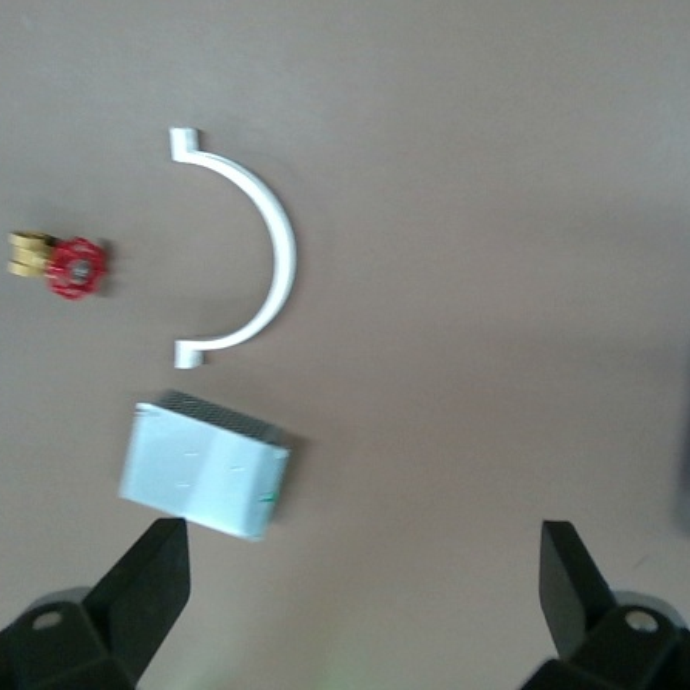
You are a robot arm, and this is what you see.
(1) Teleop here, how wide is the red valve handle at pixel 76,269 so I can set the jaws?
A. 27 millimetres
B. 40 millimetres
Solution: B
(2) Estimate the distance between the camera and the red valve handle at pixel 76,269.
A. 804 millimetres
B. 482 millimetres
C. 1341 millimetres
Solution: B
